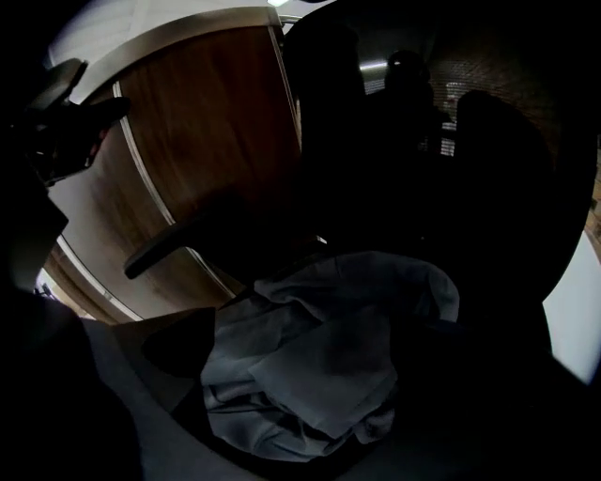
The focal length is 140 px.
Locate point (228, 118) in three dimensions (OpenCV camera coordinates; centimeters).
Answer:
(-14.5, -24.2, 20.5)

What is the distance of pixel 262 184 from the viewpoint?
30.5 cm

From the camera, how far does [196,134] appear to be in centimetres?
19.4

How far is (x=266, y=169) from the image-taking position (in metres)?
0.292

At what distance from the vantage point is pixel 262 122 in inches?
9.24

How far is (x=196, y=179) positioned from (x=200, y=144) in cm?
7.2

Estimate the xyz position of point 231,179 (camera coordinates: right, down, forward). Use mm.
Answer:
(-153, -134, 270)

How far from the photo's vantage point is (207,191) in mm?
258

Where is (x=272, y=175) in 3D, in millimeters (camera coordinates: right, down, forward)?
(-69, -154, 304)

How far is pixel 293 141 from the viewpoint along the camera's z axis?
28.3 cm

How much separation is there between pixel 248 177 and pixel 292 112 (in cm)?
17.6

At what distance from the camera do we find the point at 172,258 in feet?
0.949

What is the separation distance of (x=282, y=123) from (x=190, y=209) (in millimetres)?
275

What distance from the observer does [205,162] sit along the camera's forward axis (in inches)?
9.02

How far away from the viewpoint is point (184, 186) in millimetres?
231

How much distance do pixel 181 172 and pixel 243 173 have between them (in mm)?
130
